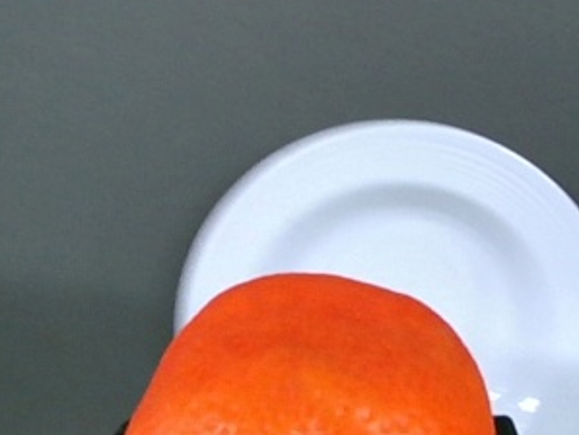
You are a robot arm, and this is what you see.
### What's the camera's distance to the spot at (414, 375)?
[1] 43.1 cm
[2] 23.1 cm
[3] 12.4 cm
[3]

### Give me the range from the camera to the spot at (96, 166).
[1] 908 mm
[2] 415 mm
[2]

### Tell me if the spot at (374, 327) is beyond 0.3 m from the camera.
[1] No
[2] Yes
[1]

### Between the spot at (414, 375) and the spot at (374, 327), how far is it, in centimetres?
1.2 cm.

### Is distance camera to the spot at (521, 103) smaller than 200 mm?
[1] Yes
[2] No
[2]

